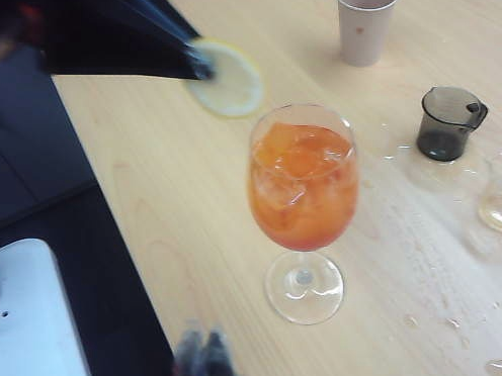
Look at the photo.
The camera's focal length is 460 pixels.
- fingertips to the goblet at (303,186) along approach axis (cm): 17.0
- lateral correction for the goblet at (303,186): right
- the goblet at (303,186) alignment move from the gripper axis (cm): right by 3.9, down by 7.8
